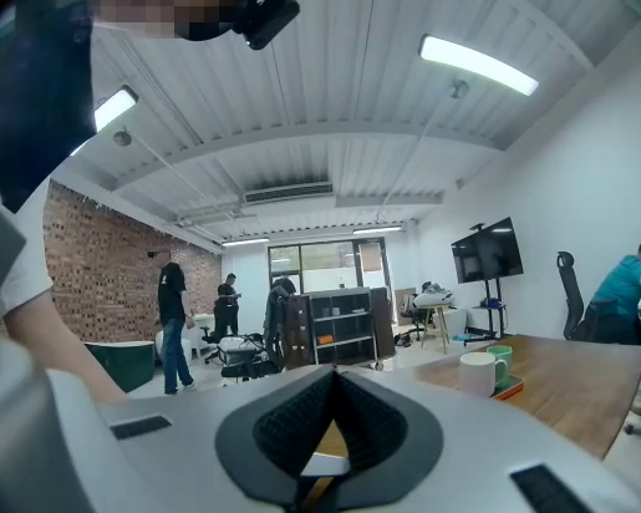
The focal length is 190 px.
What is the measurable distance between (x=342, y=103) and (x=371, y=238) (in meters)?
3.337

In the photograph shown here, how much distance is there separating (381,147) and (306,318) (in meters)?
2.431

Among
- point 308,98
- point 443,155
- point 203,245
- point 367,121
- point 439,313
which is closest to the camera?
point 308,98

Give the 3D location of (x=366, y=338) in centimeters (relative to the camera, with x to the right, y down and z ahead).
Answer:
(67.4, 120.1, 255.3)

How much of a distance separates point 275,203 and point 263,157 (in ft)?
2.530

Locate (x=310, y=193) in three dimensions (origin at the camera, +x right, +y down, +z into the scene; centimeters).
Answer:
(-16.0, -98.1, 287.7)

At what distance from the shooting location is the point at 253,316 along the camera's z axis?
173.63 inches

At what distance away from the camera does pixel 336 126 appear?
1886 mm

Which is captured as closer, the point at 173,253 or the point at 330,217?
the point at 173,253

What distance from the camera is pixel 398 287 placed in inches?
176.47

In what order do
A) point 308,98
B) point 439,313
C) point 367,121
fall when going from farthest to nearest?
1. point 439,313
2. point 367,121
3. point 308,98

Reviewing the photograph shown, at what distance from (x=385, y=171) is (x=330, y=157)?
97.4 cm

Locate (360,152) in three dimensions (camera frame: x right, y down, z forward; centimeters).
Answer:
(53.6, -145.7, 242.8)

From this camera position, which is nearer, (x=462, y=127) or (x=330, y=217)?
(x=462, y=127)

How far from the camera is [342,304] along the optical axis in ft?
7.805

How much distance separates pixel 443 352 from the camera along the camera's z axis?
2480 millimetres

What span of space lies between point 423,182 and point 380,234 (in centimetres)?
176.9

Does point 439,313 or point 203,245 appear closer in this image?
point 439,313

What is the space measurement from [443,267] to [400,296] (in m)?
1.310

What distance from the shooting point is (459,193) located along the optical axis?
3.054 meters

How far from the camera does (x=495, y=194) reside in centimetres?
219.7

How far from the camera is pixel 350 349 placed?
260.7 cm

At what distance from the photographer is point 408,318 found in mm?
4348
